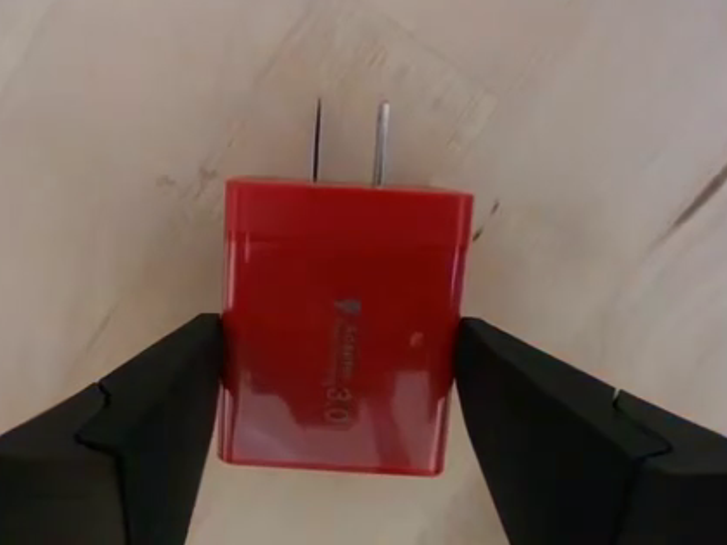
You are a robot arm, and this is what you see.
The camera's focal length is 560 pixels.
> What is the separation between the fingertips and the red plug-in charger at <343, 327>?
0.8 cm
